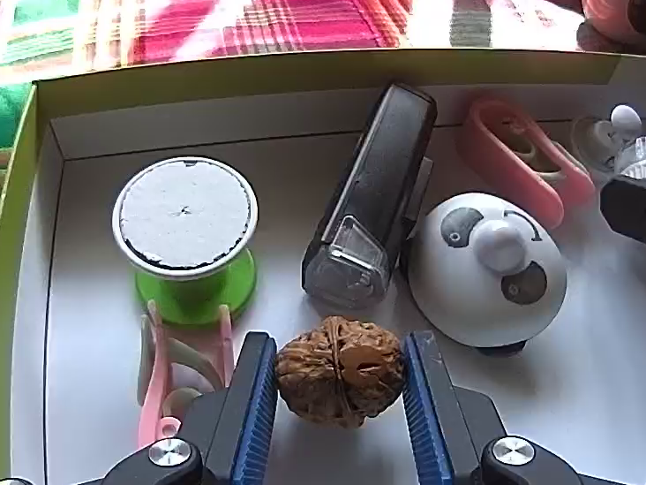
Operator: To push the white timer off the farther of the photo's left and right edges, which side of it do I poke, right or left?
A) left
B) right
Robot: B)
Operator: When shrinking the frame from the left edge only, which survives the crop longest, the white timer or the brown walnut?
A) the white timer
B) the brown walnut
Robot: A)
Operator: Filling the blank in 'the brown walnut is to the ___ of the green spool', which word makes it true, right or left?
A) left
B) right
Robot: B)
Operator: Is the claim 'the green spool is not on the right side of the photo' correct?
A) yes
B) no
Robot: A)
